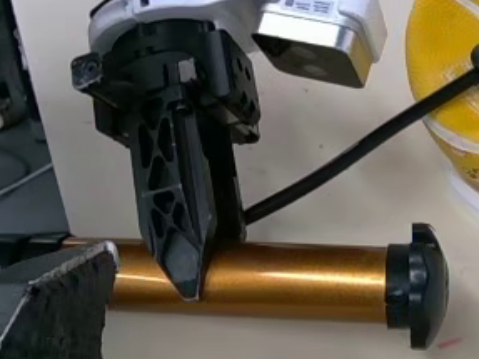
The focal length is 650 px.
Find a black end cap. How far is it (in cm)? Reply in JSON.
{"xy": [418, 269], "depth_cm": 22.8}
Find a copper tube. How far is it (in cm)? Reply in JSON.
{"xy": [266, 281], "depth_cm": 23.5}
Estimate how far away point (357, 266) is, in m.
0.23
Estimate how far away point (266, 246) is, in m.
0.24
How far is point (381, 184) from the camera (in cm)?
34.5
